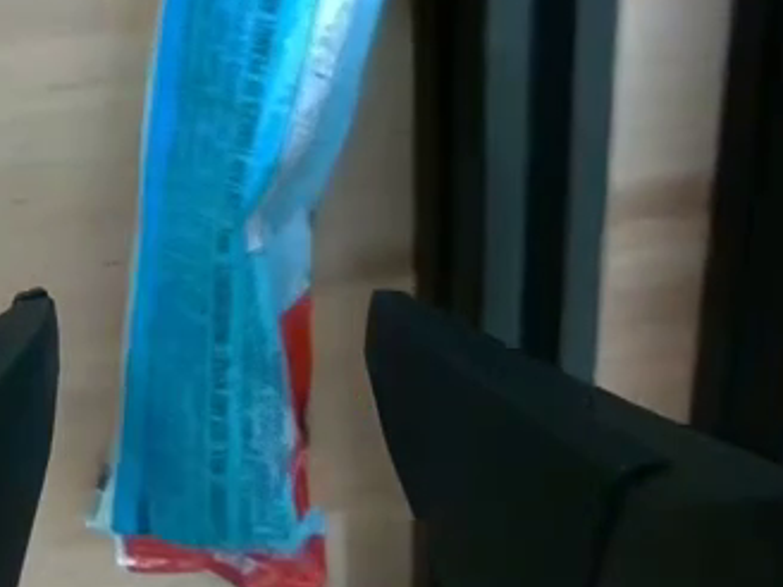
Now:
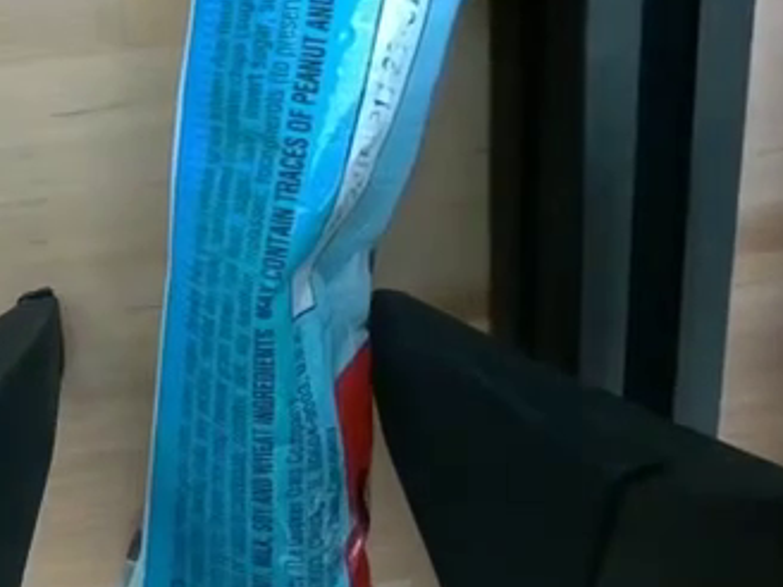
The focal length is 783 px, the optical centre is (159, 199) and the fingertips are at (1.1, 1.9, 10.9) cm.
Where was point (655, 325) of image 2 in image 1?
[544, 275]
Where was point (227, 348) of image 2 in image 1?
[190, 283]
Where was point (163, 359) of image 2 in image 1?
[134, 294]
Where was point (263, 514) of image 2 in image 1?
[220, 426]
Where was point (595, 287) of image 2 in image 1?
[496, 243]
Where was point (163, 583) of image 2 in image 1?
[132, 497]
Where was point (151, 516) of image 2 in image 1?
[122, 438]
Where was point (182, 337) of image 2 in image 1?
[152, 276]
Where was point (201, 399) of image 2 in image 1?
[167, 329]
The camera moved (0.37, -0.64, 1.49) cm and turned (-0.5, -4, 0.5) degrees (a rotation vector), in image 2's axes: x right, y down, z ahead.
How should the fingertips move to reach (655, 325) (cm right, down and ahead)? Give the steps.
Match in image 1: (544, 275)
Lens distortion: small
With the camera's turn undone = (544, 275) rotated by (0.5, 4, -0.5) degrees = (615, 267)
Shift in y = 267 - 325 = -58 px
Pixels from centre = 267 - 199 = 68 px
Depth = (focal length * move down - pixels from centre * move ahead) / shift = (783 * (-0.64) - 68 * 1.49) / (-58) = (-501.12 - 101.32) / (-58) = -602.44 / (-58) = 10.4 cm
Right of the camera = (x - centre x) * depth / focal length = (655 - 159) * 10.4 / 783 = 6.6 cm
Down from the camera = (y - centre y) * depth / focal length = (325 - 199) * 10.4 / 783 = 1.7 cm
Offset = (right, down, depth) - fingertips = (6.6, 1.7, 10.4) - (1.1, 1.9, 10.9) = (5.5, -0.2, -0.5) cm
Between the fingers? no
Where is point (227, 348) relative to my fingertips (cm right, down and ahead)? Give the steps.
Match in image 1: (190, 283)
Lens distortion: small
With the camera's turn undone = (190, 283) rotated by (0.5, 4, -0.5) degrees = (246, 276)
Shift in y = 276 - 348 = -72 px
Pixels from centre = 276 - 199 = 77 px
Depth = (focal length * move down - pixels from centre * move ahead) / shift = (783 * (-0.64) - 77 * 1.49) / (-72) = (-501.12 - 114.73) / (-72) = -615.85 / (-72) = 8.6 cm
Right of the camera = (x - centre x) * depth / focal length = (227 - 159) * 8.6 / 783 = 0.7 cm
Down from the camera = (y - centre y) * depth / focal length = (348 - 199) * 8.6 / 783 = 1.6 cm
Offset = (right, down, depth) - fingertips = (0.7, 1.6, 8.6) - (1.1, 1.9, 10.9) = (-0.4, -0.3, -2.3) cm
Between the fingers? maybe
